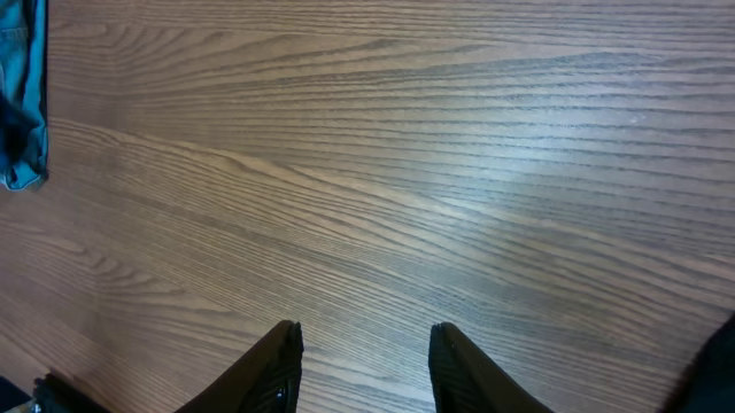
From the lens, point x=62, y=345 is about 524 mm away.
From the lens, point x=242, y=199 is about 378 mm away.
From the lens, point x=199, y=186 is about 401 mm away.
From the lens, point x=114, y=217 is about 462 mm away.
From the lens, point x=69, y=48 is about 478 mm away.
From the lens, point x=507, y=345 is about 284 mm away.
